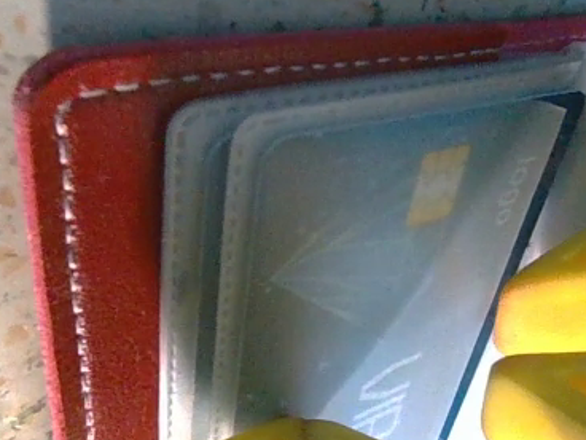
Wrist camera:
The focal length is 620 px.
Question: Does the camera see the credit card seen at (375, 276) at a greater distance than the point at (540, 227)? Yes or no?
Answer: no

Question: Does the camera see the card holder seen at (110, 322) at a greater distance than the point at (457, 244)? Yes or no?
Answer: no

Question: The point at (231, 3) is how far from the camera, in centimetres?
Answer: around 6.1 centimetres

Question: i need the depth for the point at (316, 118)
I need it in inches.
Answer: around 2.5 inches

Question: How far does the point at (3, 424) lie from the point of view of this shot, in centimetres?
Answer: around 7.4 centimetres

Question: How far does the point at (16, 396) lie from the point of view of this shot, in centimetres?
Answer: around 7.3 centimetres

